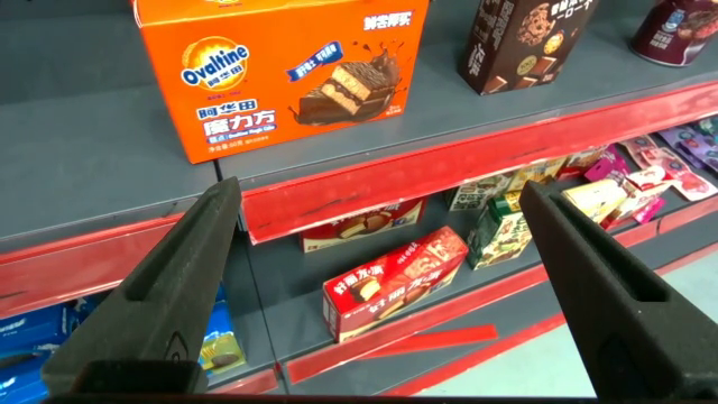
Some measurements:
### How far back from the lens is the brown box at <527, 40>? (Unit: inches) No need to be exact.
12 inches

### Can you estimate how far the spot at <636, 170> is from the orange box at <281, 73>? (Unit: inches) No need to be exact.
32 inches

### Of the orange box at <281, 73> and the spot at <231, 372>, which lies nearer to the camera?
the orange box at <281, 73>

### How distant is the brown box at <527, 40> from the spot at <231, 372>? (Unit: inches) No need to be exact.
22 inches

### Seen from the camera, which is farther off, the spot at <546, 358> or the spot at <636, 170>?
the spot at <546, 358>

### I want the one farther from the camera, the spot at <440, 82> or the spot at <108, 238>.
the spot at <440, 82>

